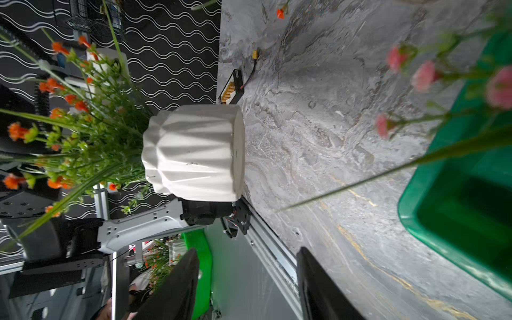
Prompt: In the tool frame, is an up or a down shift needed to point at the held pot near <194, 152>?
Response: up

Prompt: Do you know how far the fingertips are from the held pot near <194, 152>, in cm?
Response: 8.2 cm

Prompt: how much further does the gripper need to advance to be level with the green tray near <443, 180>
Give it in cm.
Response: 4.5 cm

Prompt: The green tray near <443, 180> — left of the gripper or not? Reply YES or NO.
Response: NO

